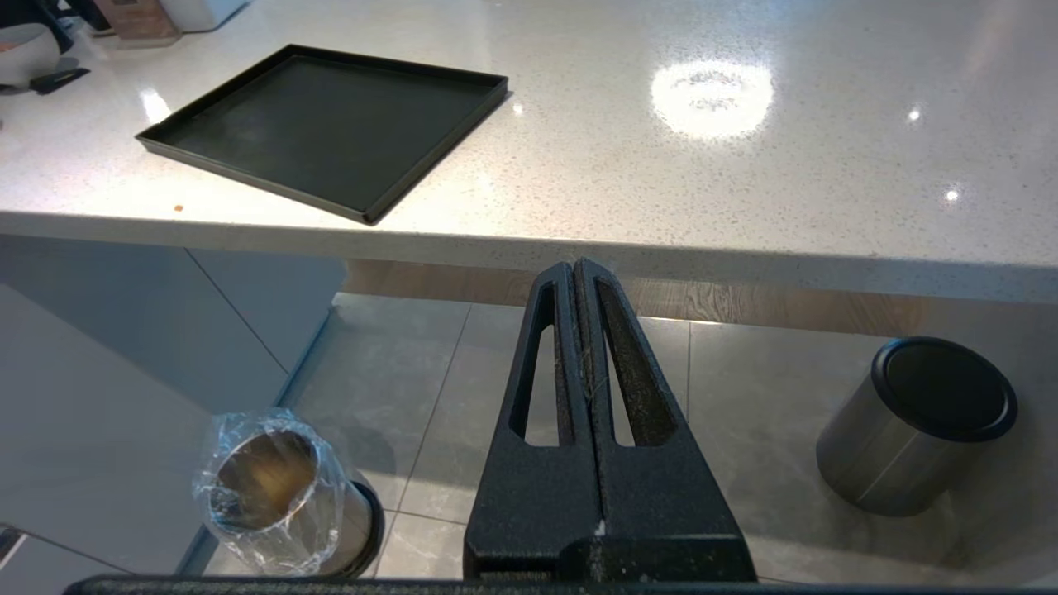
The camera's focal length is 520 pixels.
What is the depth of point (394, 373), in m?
1.297
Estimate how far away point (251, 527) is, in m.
0.901
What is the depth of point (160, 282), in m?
0.877
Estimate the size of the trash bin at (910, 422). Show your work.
Physical size ≈ 34.7 cm
Edge pixels: (839, 494), (978, 355)
Size in the image = sqrt((978 - 839)^2 + (494 - 355)^2) = 197 px
